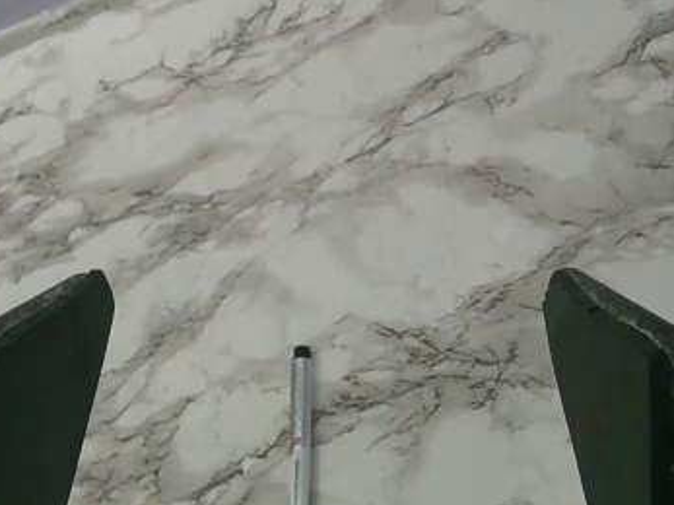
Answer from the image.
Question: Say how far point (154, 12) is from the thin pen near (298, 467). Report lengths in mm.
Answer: about 379 mm

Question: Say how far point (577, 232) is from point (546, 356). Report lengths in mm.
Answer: about 67 mm

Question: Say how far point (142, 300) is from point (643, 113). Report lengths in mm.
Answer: about 308 mm

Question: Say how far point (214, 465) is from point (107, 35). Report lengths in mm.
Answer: about 362 mm

